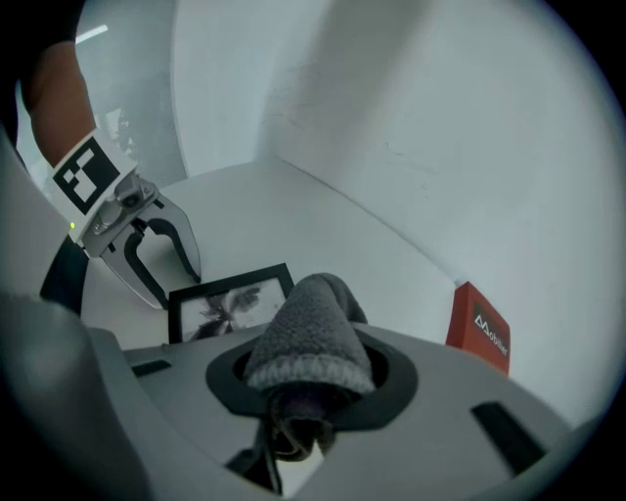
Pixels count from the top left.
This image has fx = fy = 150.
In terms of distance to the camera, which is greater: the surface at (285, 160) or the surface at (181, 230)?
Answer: surface at (285, 160)
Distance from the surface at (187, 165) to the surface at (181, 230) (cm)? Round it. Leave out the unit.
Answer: 141
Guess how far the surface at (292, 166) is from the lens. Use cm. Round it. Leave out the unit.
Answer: 45
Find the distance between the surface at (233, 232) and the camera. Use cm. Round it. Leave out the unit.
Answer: 23
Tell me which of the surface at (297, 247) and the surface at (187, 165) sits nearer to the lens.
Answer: surface at (297, 247)
